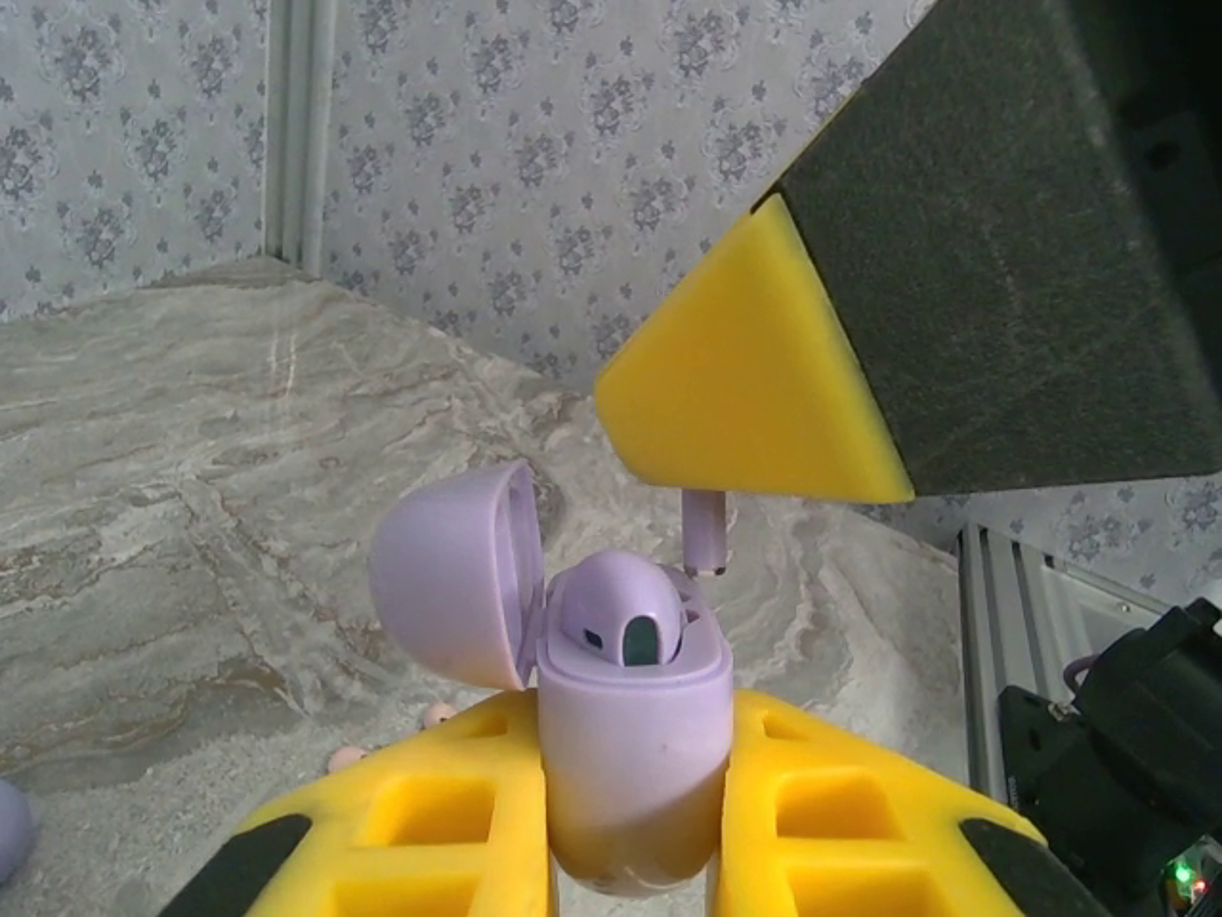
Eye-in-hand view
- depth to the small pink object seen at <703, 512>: 10.3cm.
